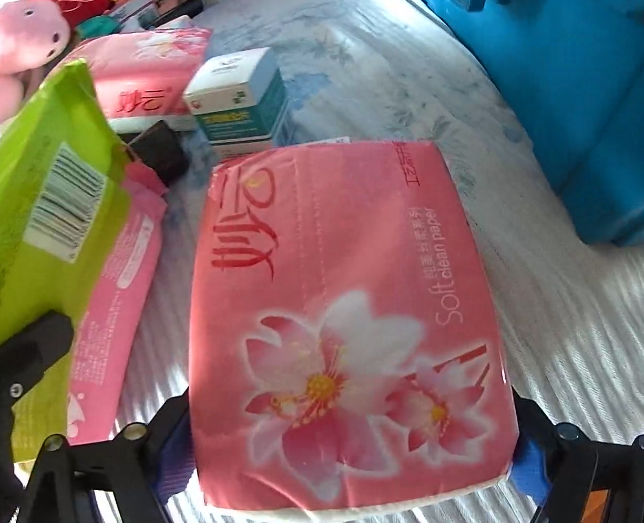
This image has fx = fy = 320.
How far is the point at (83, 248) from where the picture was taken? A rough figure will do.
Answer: around 10 cm
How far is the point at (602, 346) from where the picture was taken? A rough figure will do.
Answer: around 10 cm
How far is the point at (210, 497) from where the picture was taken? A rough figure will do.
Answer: around 6 cm
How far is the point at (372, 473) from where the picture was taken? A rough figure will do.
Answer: around 6 cm
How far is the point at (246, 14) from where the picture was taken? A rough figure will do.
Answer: around 29 cm
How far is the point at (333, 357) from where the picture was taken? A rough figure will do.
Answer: around 8 cm
